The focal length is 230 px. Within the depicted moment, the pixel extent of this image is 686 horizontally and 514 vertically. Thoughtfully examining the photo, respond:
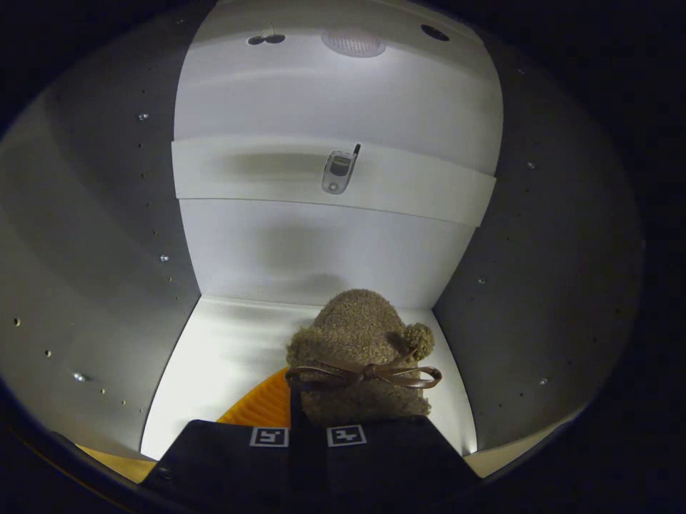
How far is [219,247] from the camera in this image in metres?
0.230

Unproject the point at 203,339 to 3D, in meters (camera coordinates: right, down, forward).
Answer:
(-0.153, 0.106, 0.212)

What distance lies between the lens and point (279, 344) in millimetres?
233

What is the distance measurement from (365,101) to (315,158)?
7.7 cm

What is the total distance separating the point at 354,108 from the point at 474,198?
0.162 m

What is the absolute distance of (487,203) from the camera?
0.739ft

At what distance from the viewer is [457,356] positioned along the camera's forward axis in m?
0.245

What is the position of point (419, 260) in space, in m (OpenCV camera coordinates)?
(0.091, 0.004, 0.268)

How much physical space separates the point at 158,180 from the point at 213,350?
0.680 feet

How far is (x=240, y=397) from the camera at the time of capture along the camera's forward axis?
16.5cm

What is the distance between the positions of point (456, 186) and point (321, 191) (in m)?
0.139

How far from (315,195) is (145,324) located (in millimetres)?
209

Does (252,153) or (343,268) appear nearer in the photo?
(252,153)

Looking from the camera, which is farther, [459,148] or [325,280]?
[325,280]

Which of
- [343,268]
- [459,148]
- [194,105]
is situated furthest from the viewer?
[343,268]

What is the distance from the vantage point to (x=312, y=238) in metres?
0.236

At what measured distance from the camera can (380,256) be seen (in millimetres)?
259

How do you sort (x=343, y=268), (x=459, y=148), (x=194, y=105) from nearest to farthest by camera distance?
(x=194, y=105) → (x=459, y=148) → (x=343, y=268)

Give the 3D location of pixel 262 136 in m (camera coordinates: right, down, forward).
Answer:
(-0.065, -0.121, 0.169)

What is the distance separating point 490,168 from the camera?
7.95 inches

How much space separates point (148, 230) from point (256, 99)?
0.162m

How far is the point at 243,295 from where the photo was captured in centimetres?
27.8

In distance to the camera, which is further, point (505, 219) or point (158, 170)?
point (505, 219)
